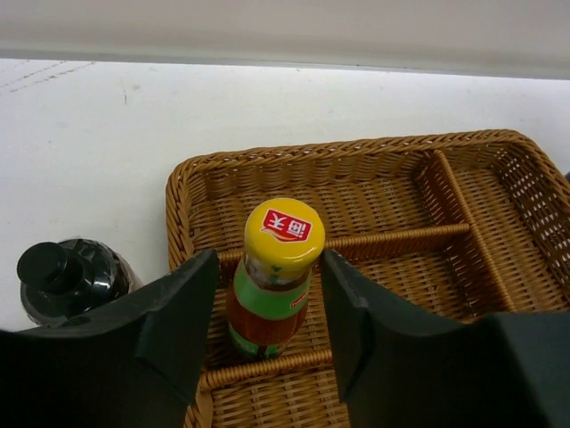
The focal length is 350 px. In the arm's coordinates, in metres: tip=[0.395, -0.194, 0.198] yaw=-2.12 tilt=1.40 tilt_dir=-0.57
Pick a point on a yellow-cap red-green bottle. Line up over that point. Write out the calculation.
Yellow-cap red-green bottle: pixel (276, 281)
Going straight down, the gripper lands at: (267, 257)
Offset right in the picture ≈ 0.004 m
Offset up in the picture ≈ -0.008 m
Picture right, in the arm's axes = (cos(yaw), sin(yaw)) = (cos(-2.12), sin(-2.12)) = (-0.522, -0.853)
Picture up, in the arm's axes = (-sin(yaw), cos(yaw)) = (0.853, -0.522)
Move = offset right · picture right + offset up · picture up = 0.004 · (-0.522, -0.853) + (-0.008) · (0.853, -0.522) = (-0.009, 0.001) m
New position = tip + move = (0.395, -0.194) + (-0.009, 0.001) = (0.386, -0.193) m
Distance to move = √((-0.009)² + 0.001²) = 0.009 m
Lined up before the move (within 0.02 m)? 0.009 < 0.02, so yes
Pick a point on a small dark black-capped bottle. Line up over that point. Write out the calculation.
Small dark black-capped bottle: pixel (67, 278)
Going straight down, the gripper lands at: (267, 257)
Offset right in the picture ≈ -0.104 m
Offset up in the picture ≈ 0.005 m (measured parallel to the ground, though from here the point appears below the landing spot)
Picture right, in the arm's axes = (cos(yaw), sin(yaw)) = (cos(-2.12), sin(-2.12)) = (-0.522, -0.853)
Picture up, in the arm's axes = (-sin(yaw), cos(yaw)) = (0.853, -0.522)
Move = offset right · picture right + offset up · picture up = -0.104 · (-0.522, -0.853) + 0.005 · (0.853, -0.522) = (0.059, 0.086) m
New position = tip + move = (0.395, -0.194) + (0.059, 0.086) = (0.454, -0.108) m
Distance to move = √(0.059² + 0.086²) = 0.104 m
Lined up before the move (within 0.02 m)? 0.104 ≥ 0.02, so no
